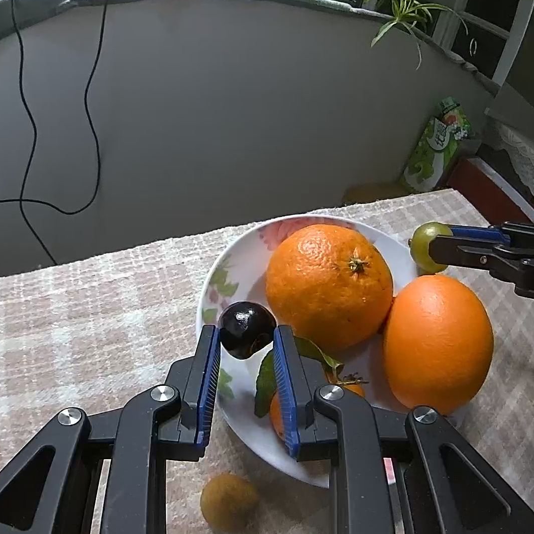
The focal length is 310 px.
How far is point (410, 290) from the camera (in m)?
0.148
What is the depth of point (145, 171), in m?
0.487
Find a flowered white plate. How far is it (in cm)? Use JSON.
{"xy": [224, 273], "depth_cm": 17.6}
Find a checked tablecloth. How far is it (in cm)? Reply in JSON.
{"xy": [51, 323], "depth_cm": 16.5}
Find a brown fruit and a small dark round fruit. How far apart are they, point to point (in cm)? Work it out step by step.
Brown fruit: pixel (227, 499), depth ≈ 10.3 cm
Small dark round fruit: pixel (246, 334), depth ≈ 12.0 cm
Gap across the image ≈ 7.5 cm
Depth gap = 12.0 − 10.3 = 1.7 cm
Distance = √(gap across the image² + depth gap²) = √(7.5² + 1.7²) = 7.7 cm
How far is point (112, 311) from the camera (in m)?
0.181
